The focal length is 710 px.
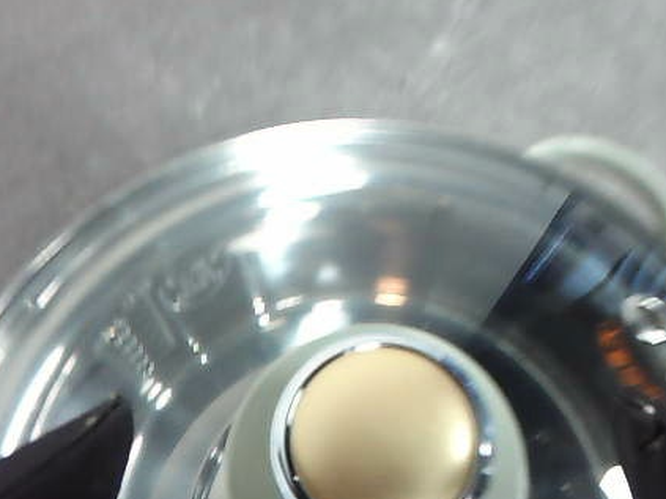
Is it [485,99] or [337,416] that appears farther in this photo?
[485,99]

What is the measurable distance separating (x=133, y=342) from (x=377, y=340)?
10.6 centimetres

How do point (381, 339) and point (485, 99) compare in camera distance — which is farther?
point (485, 99)

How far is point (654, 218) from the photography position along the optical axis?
0.256 m

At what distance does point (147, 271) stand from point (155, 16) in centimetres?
28.9

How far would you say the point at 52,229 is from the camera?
396 millimetres

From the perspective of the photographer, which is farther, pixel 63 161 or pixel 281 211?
pixel 63 161

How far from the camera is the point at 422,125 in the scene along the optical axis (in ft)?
1.398

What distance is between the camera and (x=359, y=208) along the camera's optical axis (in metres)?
0.252

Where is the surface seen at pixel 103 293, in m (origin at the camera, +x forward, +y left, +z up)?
(0.229, 0.072, -0.014)

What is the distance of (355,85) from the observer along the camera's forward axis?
17.37 inches

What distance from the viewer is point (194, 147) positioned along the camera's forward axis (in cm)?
42.0

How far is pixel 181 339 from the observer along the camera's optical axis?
0.244 metres

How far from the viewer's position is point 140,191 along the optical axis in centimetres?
24.3

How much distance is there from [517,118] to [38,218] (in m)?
0.278

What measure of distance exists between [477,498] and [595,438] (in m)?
0.135

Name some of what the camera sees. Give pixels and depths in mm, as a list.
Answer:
- knob [384, 484]: 141 mm

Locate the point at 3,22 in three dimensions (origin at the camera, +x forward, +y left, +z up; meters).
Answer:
(0.470, 0.206, 0.142)
